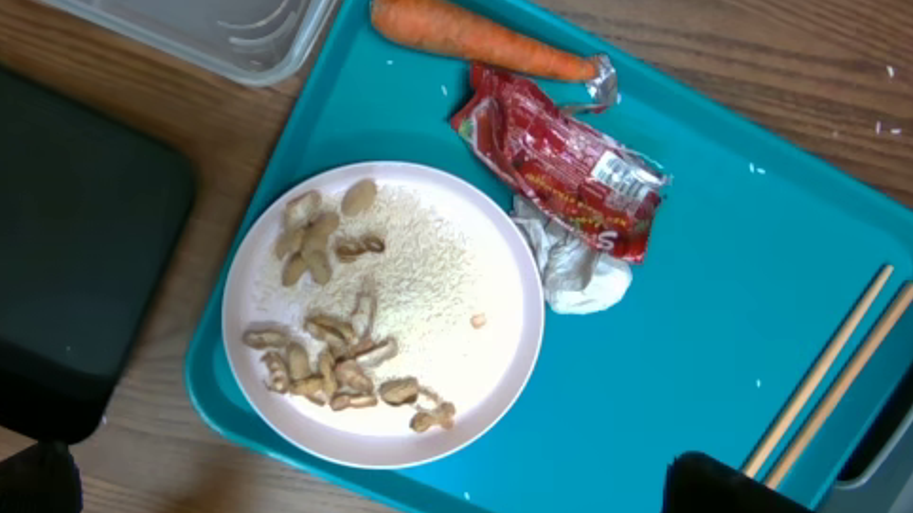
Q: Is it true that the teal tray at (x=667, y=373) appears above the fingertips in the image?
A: Yes.
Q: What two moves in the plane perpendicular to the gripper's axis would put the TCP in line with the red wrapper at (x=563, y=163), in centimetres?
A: Right: 10.7 centimetres / down: 3.2 centimetres.
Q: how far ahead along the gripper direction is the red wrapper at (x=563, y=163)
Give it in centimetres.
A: 26.4 centimetres.
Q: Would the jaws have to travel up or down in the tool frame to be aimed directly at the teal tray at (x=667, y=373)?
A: Down.
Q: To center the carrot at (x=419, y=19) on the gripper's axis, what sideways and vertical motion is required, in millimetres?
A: Right: 24 millimetres / up: 43 millimetres.
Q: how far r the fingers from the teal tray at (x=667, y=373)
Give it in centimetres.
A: 35.6 centimetres.
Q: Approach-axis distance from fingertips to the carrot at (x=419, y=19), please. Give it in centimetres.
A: 26.8 centimetres.
